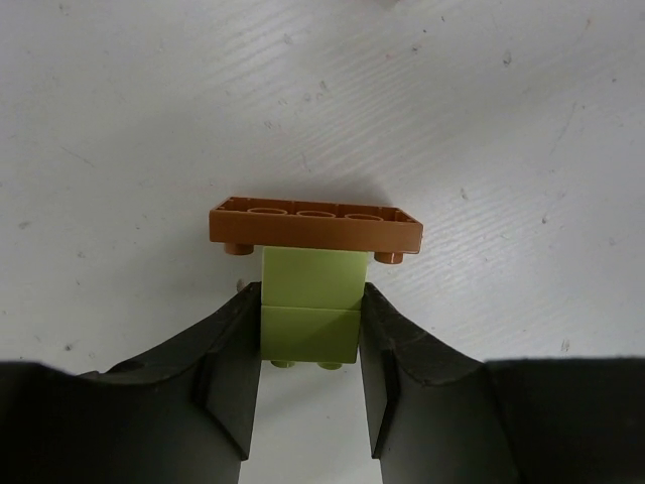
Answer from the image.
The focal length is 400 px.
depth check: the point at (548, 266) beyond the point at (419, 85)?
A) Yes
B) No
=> A
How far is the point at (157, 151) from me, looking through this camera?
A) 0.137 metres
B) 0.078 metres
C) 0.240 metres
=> A
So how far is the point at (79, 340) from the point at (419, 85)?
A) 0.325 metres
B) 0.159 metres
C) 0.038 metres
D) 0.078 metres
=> B
